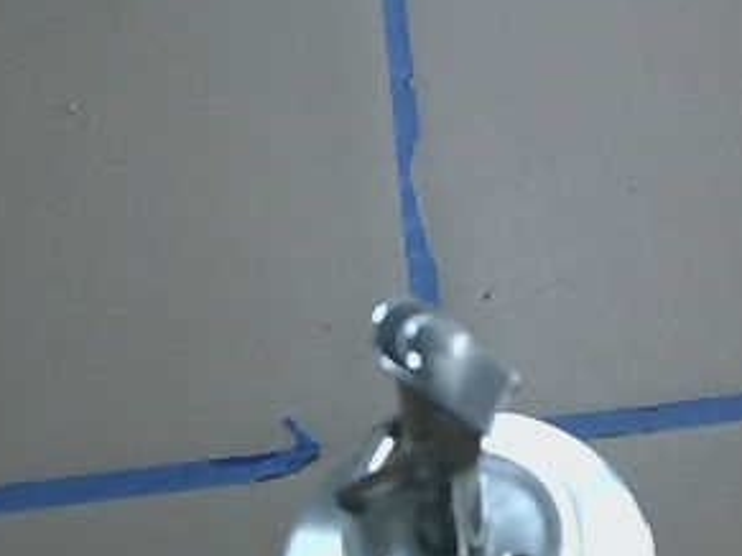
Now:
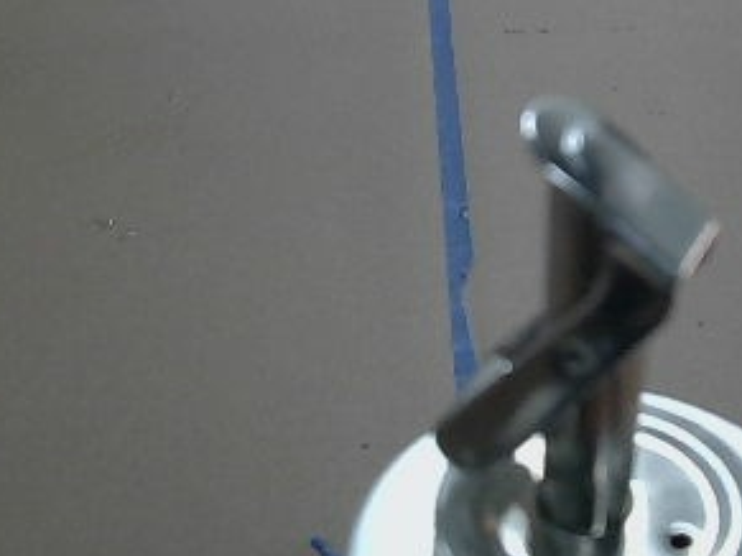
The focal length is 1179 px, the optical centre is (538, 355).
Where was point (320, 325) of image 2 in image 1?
[278, 208]
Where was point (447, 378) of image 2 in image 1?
[399, 257]
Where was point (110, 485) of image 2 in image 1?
[101, 376]
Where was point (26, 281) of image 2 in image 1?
[1, 175]
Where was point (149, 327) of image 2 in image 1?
[120, 218]
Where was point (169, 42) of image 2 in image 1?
out of view
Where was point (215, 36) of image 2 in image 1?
out of view
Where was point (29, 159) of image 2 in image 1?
out of view
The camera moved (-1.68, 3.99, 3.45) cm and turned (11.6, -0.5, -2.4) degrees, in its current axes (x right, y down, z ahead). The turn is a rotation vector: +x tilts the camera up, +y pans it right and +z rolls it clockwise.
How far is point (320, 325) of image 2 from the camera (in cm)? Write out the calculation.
Same point in image 1: (278, 208)
Lens distortion: small
Corrected for the turn = (278, 208) rotated by (-11.6, 0.5, 2.4) degrees = (292, 437)
Disparity in y = 437 - 325 = 112 px
Pixels from centre = 437 - 355 = 82 px
Depth = (focal length * move down - pixels from centre * move ahead) / disparity = (1179 * 3.99 - 82 * 3.45) / 112 = (4704.21 - 282.9) / 112 = 4421.31 / 112 = 39.5 cm
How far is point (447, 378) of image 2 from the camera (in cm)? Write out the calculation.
Same point in image 1: (399, 257)
Lens distortion: small
Corrected for the turn = (399, 257) rotated by (-11.6, 0.5, 2.4) degrees = (408, 491)
Disparity in y = 491 - 378 = 113 px
Pixels from centre = 491 - 355 = 136 px
Depth = (focal length * move down - pixels from centre * move ahead) / disparity = (1179 * 3.99 - 136 * 3.45) / 113 = (4704.21 - 469.2) / 113 = 4235.01 / 113 = 37.5 cm
